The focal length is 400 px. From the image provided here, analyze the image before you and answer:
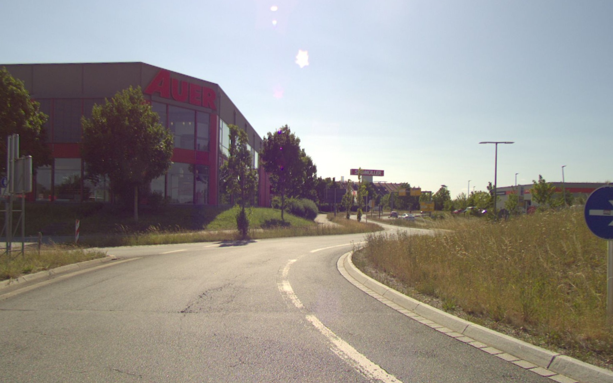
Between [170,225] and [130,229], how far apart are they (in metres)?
2.59

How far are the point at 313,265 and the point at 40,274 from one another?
21.2ft

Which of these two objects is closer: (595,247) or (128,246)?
(595,247)

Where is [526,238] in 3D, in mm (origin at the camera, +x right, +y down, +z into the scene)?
(5761, 1218, 10938)

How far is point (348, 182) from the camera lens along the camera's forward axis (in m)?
55.0

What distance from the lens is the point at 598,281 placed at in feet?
20.3

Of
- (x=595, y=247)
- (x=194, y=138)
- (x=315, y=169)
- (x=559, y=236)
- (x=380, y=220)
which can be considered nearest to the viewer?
(x=595, y=247)

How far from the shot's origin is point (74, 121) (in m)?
30.1

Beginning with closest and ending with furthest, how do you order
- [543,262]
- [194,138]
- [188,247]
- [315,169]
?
[543,262] < [188,247] < [194,138] < [315,169]

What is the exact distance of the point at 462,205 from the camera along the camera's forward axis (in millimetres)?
78096

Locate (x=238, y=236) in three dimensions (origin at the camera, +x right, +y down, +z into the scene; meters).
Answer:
(-3.59, 2.30, 20.73)

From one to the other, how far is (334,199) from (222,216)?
121 feet

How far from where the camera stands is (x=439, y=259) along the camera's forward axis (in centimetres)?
938

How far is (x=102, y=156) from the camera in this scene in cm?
2278

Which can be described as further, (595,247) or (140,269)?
(140,269)

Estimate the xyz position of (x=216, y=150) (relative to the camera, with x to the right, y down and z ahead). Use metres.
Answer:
(-8.16, -3.62, 35.81)

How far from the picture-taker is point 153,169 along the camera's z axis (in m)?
23.3

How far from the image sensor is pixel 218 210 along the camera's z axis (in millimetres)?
32685

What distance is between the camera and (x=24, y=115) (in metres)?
23.3

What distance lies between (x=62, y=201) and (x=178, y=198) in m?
8.95

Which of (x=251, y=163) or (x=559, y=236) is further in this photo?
(x=251, y=163)

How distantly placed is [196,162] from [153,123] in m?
9.60

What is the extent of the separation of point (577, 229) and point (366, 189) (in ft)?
119
